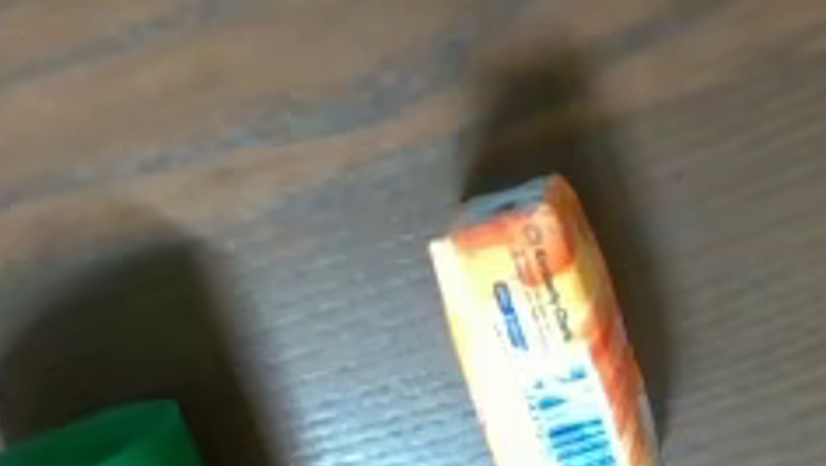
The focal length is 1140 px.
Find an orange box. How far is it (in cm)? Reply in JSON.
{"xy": [540, 338], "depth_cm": 20.6}
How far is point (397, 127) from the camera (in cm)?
25.6
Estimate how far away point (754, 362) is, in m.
0.258
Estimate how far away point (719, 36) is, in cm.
24.9
